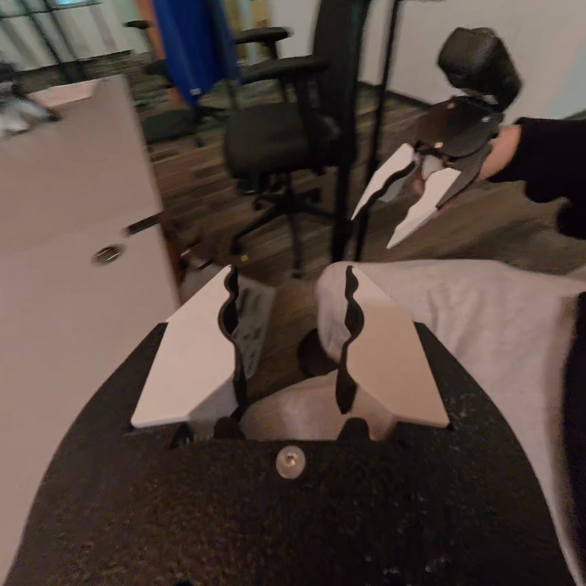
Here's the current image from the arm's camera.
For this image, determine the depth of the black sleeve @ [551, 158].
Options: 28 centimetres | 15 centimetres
28 centimetres
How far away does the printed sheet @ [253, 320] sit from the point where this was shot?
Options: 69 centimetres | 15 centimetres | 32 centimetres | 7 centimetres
69 centimetres
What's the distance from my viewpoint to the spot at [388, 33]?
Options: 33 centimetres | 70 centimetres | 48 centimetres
48 centimetres
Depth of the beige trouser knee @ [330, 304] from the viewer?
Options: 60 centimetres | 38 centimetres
38 centimetres
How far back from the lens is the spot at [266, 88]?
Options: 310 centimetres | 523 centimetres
310 centimetres
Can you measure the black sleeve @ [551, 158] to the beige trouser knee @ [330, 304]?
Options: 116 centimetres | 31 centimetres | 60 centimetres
31 centimetres
